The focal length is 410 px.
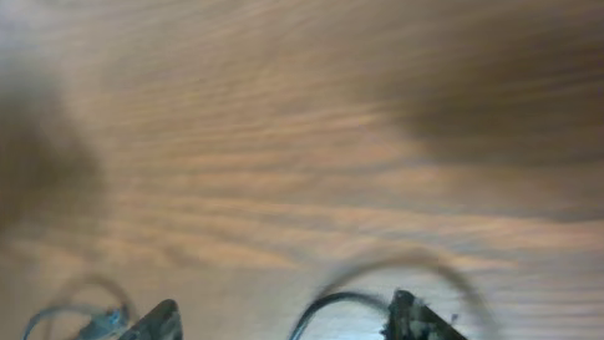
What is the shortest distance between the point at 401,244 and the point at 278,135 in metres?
0.096

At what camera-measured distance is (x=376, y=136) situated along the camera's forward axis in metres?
0.224

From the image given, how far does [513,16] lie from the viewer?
0.676ft

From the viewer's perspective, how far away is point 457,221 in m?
0.202

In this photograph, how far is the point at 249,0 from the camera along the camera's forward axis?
10.58 inches

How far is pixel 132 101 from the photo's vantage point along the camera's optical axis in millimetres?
299

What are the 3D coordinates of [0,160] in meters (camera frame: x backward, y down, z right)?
(-0.357, -0.010, -0.281)

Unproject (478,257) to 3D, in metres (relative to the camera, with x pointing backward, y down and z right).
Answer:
(-0.197, 0.042, 0.084)

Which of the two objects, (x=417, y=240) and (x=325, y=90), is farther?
(x=325, y=90)

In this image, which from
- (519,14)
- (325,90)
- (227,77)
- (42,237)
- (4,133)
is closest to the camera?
(519,14)

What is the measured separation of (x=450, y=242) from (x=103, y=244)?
240 mm

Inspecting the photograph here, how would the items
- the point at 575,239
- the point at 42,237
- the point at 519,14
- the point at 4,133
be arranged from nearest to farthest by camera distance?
the point at 575,239, the point at 519,14, the point at 42,237, the point at 4,133

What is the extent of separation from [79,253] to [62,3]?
0.725ft

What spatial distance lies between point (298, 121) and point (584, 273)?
0.158 meters

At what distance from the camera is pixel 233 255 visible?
24.8cm

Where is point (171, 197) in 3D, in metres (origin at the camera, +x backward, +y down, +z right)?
(-0.273, 0.019, -0.090)

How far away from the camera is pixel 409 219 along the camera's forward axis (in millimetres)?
211

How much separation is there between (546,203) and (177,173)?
0.214 meters

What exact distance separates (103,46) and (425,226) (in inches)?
11.02

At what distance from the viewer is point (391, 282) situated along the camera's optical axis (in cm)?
21.0

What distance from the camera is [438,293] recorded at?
0.201m

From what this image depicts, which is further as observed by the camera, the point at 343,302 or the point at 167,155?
the point at 167,155

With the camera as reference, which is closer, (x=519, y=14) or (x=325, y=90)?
(x=519, y=14)
